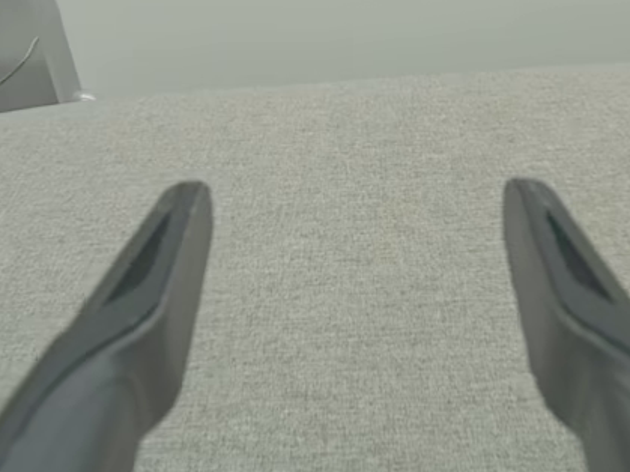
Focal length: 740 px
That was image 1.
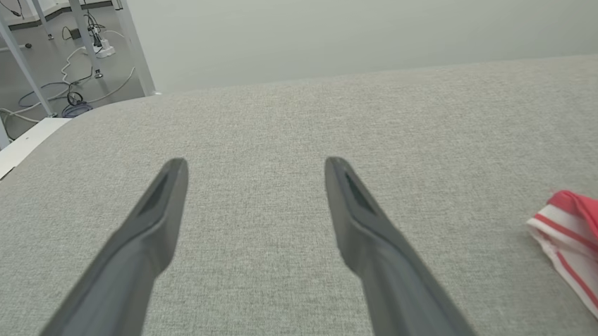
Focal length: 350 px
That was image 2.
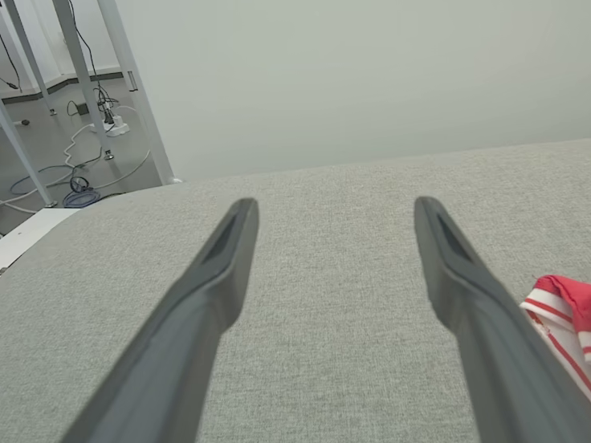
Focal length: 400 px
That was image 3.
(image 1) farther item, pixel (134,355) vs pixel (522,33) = pixel (522,33)
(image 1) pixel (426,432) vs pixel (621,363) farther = pixel (426,432)
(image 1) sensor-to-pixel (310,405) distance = 0.26m
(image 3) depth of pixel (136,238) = 0.40m
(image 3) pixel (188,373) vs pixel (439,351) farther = pixel (439,351)
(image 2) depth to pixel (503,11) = 0.62m
